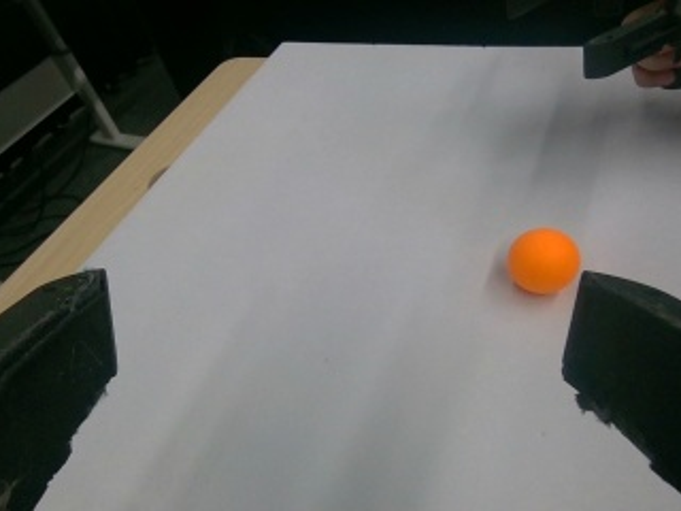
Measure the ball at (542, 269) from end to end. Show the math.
Actual size ≈ 4.0 cm
Endpoints: (542, 228), (542, 294)
Size in the image = 294 - 228 = 66 px
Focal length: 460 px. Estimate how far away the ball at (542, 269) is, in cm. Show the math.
Distance = focal length * actual size / size in the image = 460 * 4.0 / 66 = 27.9 cm
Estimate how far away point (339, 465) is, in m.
0.254
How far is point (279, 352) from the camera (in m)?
0.309
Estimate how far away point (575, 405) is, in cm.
24.7
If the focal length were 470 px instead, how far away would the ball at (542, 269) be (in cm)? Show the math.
Distance = focal length * actual size / size in the image = 470 * 4.0 / 66 = 28.5 cm
